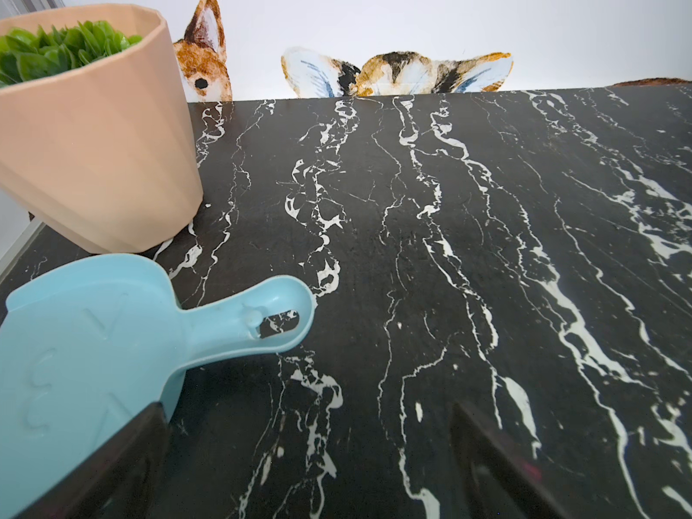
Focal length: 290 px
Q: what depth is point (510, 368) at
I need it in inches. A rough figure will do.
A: 7 in
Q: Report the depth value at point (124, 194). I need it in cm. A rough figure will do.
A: 16 cm
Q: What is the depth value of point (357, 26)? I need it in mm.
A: 333 mm
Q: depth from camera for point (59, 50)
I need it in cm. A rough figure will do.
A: 16 cm
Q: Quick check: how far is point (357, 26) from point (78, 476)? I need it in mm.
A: 411 mm
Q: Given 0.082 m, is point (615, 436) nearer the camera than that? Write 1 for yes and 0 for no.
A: 0
